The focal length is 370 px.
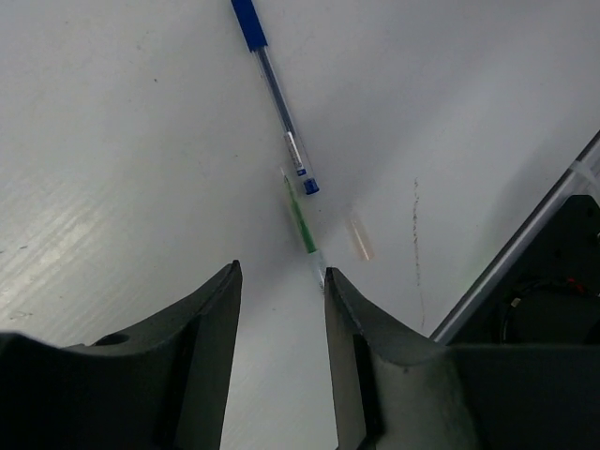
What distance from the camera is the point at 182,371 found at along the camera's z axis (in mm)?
75

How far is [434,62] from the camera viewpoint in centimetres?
22.7

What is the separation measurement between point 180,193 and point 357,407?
15.5 centimetres

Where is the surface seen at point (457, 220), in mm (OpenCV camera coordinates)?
(105, -4, 243)

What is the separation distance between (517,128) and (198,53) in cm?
21.1

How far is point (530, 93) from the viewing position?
0.25 meters

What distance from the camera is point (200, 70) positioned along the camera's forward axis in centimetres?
19.2

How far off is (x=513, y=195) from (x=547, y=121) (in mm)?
58

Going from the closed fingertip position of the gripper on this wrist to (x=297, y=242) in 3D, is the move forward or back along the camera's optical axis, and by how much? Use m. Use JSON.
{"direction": "forward", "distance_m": 0.066}

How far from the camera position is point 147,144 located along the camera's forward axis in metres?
0.19

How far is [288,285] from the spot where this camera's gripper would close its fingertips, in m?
0.07

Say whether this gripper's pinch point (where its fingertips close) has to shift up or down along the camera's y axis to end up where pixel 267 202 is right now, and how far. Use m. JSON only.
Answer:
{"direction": "up", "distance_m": 0.032}

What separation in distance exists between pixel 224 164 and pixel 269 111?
0.128ft

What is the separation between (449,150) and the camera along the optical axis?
236 millimetres

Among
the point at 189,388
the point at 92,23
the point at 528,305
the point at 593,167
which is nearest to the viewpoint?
the point at 189,388

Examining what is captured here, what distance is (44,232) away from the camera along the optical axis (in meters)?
0.18

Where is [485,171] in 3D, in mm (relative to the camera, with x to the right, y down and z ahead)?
(125, -38, 245)

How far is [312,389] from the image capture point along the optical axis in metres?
0.23

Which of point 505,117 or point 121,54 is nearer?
point 121,54

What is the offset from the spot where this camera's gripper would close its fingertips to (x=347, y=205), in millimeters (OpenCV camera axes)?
(35, -31, 72)

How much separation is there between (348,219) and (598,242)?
19.4 cm

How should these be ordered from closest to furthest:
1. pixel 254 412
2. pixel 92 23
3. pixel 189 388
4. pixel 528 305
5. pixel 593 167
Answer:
pixel 189 388, pixel 92 23, pixel 254 412, pixel 528 305, pixel 593 167

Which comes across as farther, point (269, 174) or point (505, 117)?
point (505, 117)

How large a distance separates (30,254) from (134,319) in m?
0.06

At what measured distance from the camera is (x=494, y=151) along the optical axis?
246 mm

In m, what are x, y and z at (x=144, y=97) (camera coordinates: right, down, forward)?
(-0.079, -0.067, 0.187)

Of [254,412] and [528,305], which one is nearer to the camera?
[254,412]
